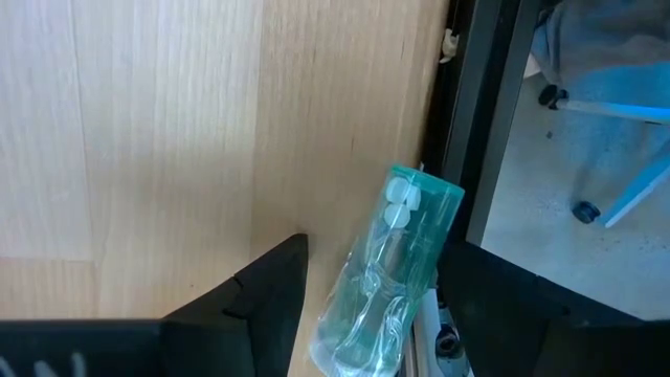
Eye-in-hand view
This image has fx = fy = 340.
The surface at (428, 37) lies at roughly 0.098 m from the camera.
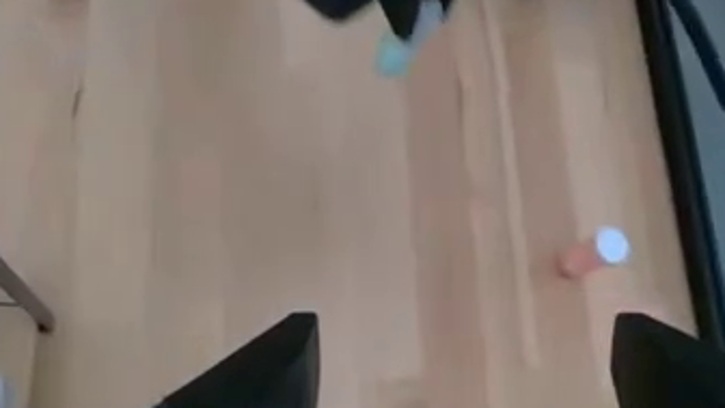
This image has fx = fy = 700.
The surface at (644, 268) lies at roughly 0.571 m from the camera.
